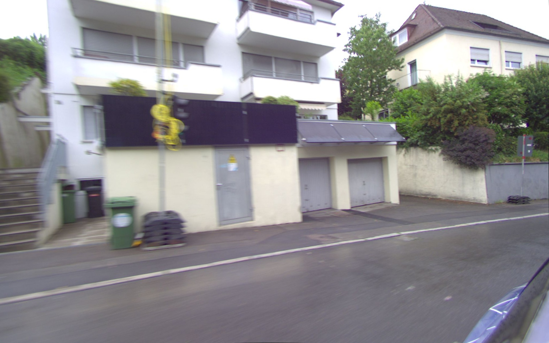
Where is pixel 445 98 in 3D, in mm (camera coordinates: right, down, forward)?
(8408, -3227, 13691)

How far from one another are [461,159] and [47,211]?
16.0 metres

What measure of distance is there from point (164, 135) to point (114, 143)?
1158 millimetres

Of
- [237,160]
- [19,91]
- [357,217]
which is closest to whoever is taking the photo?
[237,160]

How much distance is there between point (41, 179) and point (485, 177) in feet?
53.0

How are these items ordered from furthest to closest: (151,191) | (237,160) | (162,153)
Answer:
(237,160) → (151,191) → (162,153)

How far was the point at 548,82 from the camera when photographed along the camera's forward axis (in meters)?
14.0

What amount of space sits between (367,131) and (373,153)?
4.25ft

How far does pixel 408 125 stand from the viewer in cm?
1594

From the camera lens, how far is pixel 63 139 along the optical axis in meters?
10.0

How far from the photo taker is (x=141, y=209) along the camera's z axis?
6.67m

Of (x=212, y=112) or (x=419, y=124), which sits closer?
(x=212, y=112)

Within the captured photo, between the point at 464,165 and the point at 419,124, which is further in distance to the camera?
the point at 419,124

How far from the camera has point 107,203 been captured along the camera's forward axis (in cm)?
578

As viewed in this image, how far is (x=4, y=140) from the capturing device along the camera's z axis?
11492 millimetres

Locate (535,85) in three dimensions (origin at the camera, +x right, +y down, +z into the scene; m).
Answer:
(13.46, -4.06, 14.41)

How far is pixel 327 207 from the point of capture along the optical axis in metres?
11.3

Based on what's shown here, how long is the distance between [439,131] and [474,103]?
1919 millimetres

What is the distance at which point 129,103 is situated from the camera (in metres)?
6.55

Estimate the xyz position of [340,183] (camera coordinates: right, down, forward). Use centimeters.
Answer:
(280, 57, 1132)

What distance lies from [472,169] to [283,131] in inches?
404

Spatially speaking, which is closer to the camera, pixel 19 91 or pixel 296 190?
pixel 296 190

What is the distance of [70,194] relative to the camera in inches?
354
